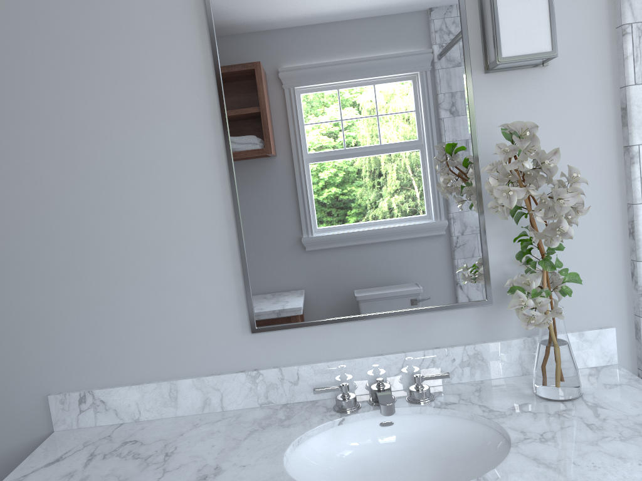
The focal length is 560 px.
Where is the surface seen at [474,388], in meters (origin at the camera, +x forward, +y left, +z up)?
(1.57, -0.43, -0.42)

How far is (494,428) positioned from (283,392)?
23.4 inches

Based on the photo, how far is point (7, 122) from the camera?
155 centimetres

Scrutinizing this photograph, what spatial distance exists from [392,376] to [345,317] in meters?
0.23

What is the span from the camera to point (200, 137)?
5.11ft

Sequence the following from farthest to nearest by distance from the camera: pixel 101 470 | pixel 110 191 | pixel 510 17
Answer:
pixel 110 191 → pixel 510 17 → pixel 101 470

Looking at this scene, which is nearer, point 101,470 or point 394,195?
point 101,470

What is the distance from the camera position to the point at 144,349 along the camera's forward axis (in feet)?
5.32

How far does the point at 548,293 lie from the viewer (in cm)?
134

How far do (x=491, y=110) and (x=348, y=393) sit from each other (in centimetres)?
88

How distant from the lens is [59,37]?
153 centimetres

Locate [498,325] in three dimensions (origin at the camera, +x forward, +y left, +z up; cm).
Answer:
(162, -52, -25)

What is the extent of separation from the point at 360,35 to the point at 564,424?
3.63ft

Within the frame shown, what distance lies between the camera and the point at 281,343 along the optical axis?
1622mm

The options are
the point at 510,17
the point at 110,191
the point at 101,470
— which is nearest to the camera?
the point at 101,470

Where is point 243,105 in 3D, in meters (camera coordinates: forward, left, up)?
(1.52, 0.21, 0.37)

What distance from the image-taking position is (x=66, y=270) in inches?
62.9

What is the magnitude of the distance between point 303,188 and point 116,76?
0.60 metres

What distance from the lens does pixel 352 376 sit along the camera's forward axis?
1612 mm

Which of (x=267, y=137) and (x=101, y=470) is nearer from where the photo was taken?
(x=101, y=470)

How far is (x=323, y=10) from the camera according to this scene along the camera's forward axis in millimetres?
1496

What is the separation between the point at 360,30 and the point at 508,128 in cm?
54

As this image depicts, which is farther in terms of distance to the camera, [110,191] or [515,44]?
[110,191]
